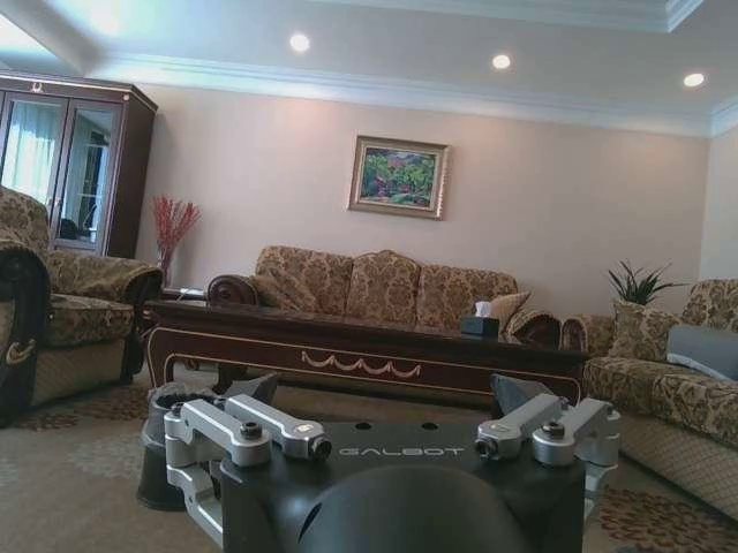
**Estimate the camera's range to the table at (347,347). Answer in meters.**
1.639 m

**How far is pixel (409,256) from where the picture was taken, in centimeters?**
363.9 cm

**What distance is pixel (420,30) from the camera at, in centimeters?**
299.9 cm

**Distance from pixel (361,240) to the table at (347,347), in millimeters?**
2100 mm

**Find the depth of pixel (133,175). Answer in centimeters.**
354.7 cm

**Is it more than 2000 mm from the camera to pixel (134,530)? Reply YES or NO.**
NO

